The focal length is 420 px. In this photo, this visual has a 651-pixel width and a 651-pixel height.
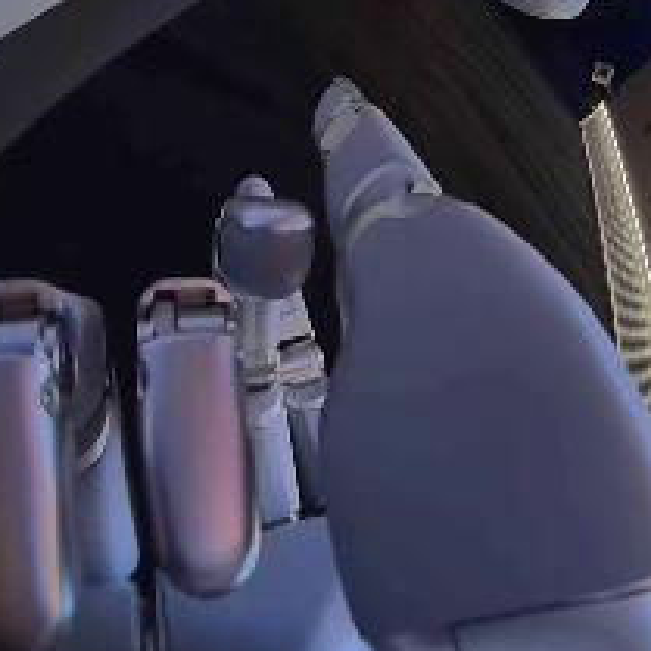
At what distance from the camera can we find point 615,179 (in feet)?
6.92

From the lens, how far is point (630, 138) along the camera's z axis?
2.13 meters

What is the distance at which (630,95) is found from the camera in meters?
2.28

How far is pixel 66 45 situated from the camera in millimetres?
265

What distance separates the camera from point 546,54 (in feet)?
7.78

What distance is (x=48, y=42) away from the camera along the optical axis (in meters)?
0.24

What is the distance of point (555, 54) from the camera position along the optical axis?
92.80 inches

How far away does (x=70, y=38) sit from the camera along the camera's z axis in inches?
10.38

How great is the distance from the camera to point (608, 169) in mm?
2188
